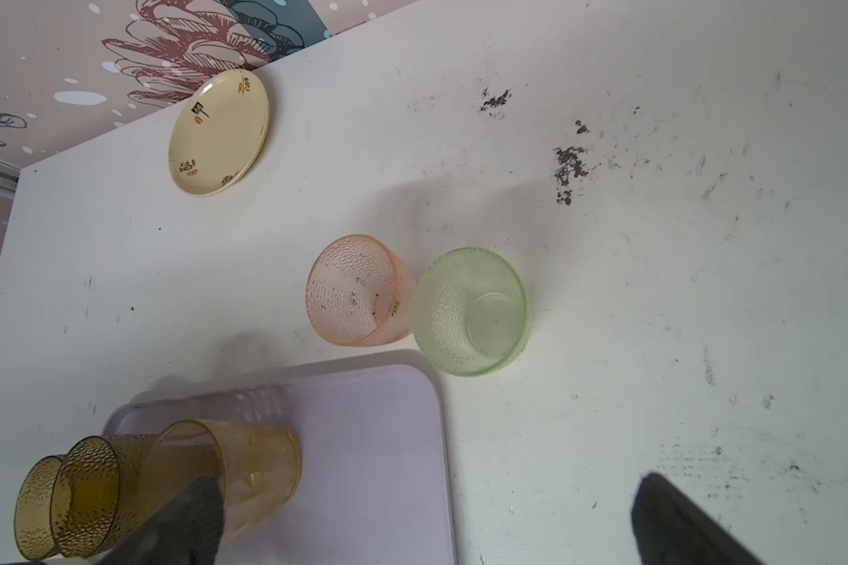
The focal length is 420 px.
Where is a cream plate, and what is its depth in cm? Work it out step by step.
Location: (221, 128)
Opposite edges: (190, 193), (249, 72)
Size in the image = √((249 - 190)² + (193 - 72)²) = 135 px
True size ≈ 15.0 cm
Depth = focal length · true size / size in the image = 420 · 15.0 / 135 = 46.7 cm
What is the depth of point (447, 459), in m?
0.313
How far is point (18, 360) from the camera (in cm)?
55.2
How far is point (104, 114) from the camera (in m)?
0.596
